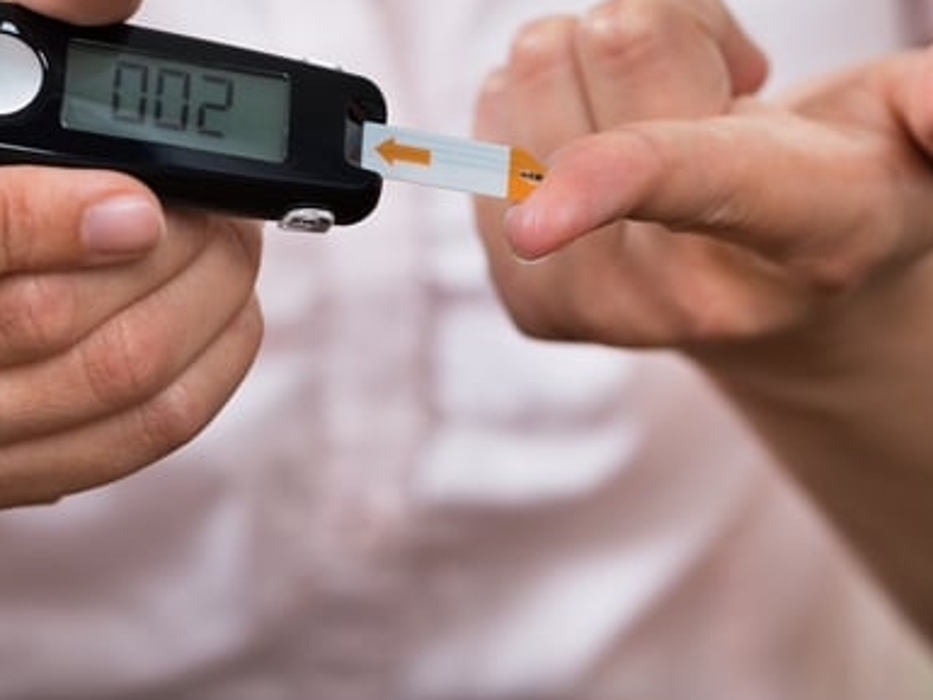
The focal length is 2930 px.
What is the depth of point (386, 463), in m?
0.64
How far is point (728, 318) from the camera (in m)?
0.52
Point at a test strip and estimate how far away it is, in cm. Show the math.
Location: (449, 161)
Endpoints: (362, 146), (544, 178)
Apparent span = sqrt((544 - 362)^2 + (178 - 146)^2) = 185 px
True span ≈ 3.1 cm
Distance = focal length * true span / apparent span = 2930 * 3.1 / 185 = 49.1 cm
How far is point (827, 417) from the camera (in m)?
0.57
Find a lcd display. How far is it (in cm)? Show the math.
Location: (175, 102)
Endpoints: (69, 83), (289, 124)
Apparent span = sqrt((289 - 69)^2 + (124 - 83)^2) = 224 px
True span ≈ 3.6 cm
Distance = focal length * true span / apparent span = 2930 * 3.6 / 224 = 47.1 cm
